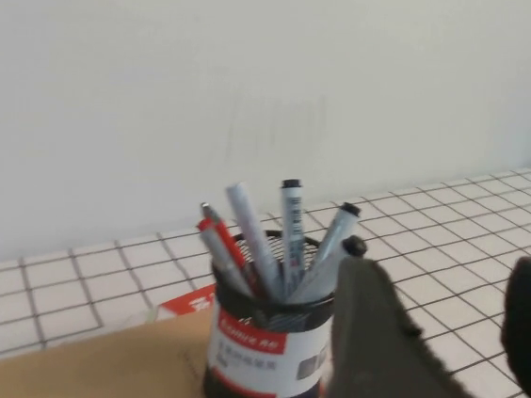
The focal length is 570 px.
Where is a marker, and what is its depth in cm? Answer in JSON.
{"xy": [265, 265], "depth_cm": 34.2}
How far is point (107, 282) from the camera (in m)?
0.531
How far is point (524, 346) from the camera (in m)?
0.100
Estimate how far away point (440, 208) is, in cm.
72.7
